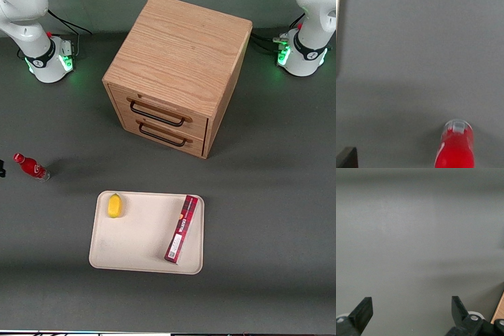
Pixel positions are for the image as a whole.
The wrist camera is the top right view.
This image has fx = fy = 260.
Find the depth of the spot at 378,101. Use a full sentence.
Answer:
From the viewpoint of this photo, the spot at 378,101 is 45.6 cm away.
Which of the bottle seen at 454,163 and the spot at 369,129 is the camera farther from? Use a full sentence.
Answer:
Between the spot at 369,129 and the bottle seen at 454,163, the one that lies farther from the camera is the spot at 369,129.
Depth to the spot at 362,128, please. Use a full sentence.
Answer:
The spot at 362,128 lies at roughly 47.1 cm from the camera.
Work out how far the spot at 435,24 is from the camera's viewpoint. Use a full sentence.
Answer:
Measured from the camera, the spot at 435,24 is 41.5 cm away.
